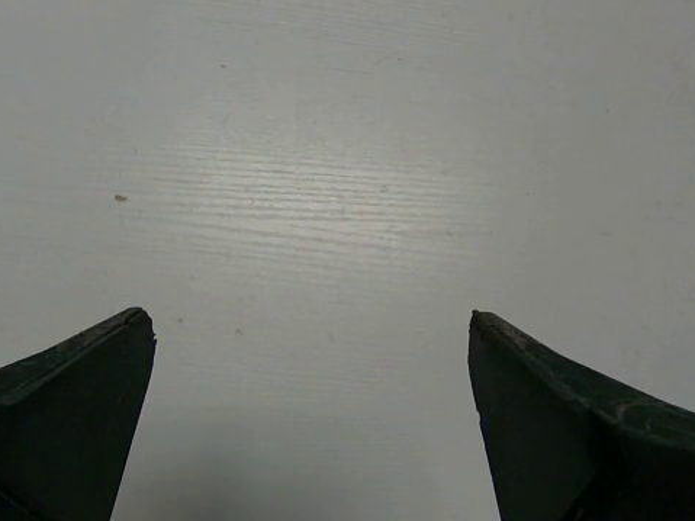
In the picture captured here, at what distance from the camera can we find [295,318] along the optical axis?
1.101 ft

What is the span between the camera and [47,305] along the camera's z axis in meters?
0.32

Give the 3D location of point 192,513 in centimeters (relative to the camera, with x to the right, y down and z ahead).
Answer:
(-8.7, 14.2, 31.6)

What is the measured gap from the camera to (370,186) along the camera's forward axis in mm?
351

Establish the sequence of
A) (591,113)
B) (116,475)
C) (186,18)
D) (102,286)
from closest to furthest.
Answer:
(116,475) → (102,286) → (186,18) → (591,113)

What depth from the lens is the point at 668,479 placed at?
0.06 metres

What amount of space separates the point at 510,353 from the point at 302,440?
238 millimetres

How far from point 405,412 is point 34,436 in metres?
0.27

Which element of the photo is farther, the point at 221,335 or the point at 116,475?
the point at 221,335

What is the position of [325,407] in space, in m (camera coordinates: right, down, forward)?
(-0.013, 0.086, 0.333)

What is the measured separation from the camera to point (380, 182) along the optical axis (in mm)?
352

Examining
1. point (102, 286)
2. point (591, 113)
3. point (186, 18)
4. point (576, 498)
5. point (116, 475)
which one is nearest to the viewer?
point (576, 498)

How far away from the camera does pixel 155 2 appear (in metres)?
0.34

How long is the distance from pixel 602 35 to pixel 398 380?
268 millimetres

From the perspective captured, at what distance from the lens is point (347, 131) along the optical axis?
1.156 ft

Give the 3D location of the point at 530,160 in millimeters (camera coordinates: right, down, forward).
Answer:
(117, -64, 368)

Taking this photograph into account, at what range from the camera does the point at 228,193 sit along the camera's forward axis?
0.34 m

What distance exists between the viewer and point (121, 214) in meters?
0.33

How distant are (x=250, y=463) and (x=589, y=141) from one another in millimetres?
293

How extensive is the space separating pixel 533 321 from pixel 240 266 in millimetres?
183

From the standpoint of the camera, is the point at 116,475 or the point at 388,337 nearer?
the point at 116,475
